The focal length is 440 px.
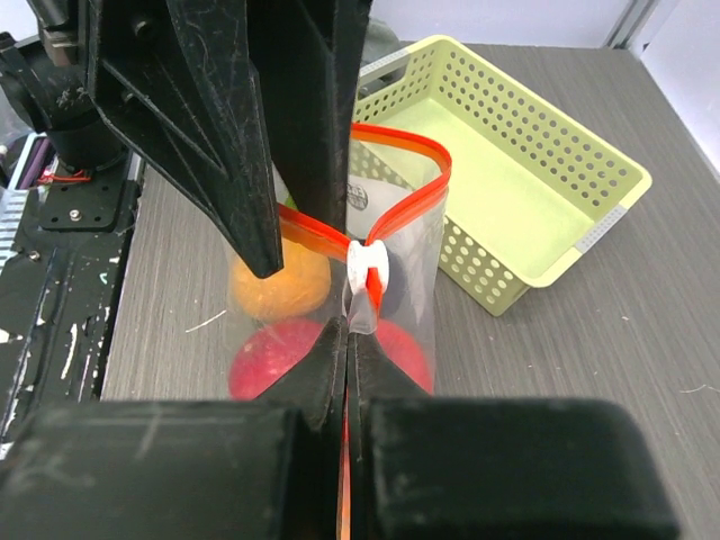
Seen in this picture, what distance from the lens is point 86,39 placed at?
0.122m

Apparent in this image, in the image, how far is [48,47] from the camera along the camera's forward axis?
0.129 m

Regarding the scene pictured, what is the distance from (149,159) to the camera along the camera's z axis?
14.4 centimetres

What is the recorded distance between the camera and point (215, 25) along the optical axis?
10.1cm

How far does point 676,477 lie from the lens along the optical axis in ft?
1.203

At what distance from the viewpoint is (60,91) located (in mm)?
371

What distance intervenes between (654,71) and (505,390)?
608 millimetres

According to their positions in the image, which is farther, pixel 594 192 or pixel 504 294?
pixel 594 192

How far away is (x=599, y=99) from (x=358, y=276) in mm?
661

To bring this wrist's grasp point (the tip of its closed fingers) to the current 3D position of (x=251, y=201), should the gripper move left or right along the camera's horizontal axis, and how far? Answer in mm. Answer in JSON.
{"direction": "left", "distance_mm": 28}

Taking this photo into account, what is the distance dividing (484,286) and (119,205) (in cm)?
37.4

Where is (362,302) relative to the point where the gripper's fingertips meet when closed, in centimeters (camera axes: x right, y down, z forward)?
(0.5, -1.0, -2.2)

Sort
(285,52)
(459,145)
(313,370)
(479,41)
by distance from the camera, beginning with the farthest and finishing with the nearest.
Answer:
1. (479,41)
2. (459,145)
3. (285,52)
4. (313,370)

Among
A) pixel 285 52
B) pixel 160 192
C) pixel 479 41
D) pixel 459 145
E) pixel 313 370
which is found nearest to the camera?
pixel 313 370

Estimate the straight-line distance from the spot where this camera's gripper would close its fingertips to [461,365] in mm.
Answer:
278

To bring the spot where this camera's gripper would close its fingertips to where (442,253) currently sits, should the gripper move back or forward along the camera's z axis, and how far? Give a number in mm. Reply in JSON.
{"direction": "forward", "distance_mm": 276}

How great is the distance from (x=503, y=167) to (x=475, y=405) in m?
0.547

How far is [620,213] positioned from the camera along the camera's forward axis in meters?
0.403

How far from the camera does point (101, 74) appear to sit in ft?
0.415

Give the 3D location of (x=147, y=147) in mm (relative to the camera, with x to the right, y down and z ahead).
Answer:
(-67, -42, 143)

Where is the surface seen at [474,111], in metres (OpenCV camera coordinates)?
(0.149, -0.203, 0.546)

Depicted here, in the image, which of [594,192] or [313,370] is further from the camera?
[594,192]

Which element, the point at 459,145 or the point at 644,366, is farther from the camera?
the point at 459,145

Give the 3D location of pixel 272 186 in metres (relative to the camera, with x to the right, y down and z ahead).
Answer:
(-0.025, -0.027, 0.133)

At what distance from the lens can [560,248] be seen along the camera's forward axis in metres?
0.478

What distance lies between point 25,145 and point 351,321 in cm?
53.9
